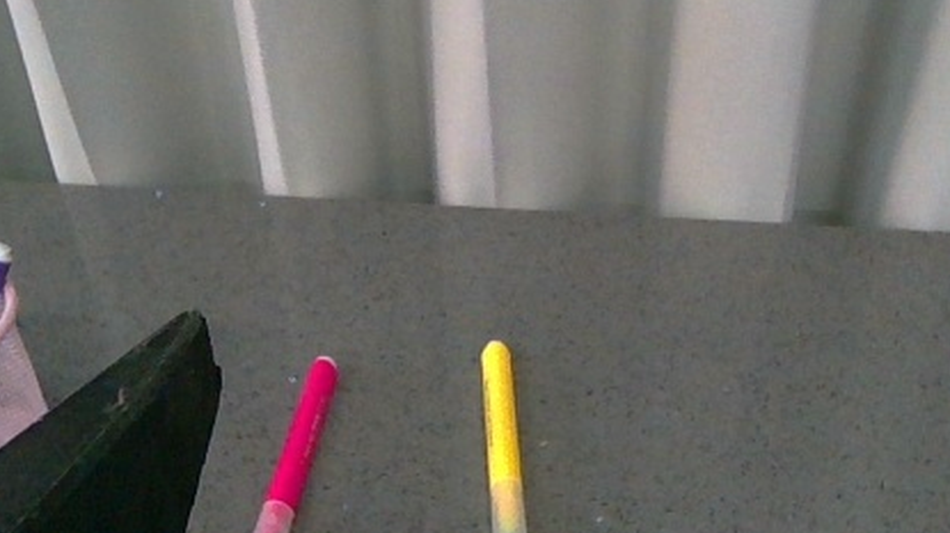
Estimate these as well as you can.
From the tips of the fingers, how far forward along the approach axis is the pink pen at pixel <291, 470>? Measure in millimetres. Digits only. 221
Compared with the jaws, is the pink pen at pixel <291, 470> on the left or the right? left
